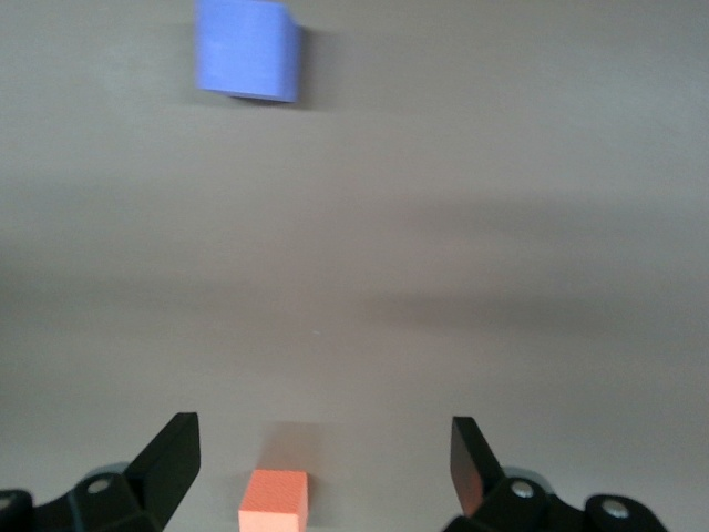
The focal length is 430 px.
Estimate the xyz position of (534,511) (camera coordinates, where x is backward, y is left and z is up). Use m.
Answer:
(-0.097, -0.040, -0.056)

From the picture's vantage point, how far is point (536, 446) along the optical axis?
0.462m

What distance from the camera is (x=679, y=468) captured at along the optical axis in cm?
46.5

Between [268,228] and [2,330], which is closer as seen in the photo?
[268,228]

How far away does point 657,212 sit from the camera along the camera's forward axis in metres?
0.382

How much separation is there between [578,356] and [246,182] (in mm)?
365

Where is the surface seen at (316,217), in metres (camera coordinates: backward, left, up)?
(-0.394, 0.038, 0.046)

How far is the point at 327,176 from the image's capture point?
38.2 cm

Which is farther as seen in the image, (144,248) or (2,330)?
(2,330)

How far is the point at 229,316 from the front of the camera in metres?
0.426

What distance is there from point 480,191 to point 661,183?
159 millimetres

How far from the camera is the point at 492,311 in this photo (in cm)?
41.6

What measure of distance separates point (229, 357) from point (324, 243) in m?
0.158

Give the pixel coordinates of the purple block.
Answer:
(247,48)

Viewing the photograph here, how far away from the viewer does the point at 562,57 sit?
13.66 inches

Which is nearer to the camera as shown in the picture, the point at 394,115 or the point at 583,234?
the point at 394,115

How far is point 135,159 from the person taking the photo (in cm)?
38.2

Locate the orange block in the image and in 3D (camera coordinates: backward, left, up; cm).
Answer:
(274, 503), at (-44.1, 8.6, -24.4)

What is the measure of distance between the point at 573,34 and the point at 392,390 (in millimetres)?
360
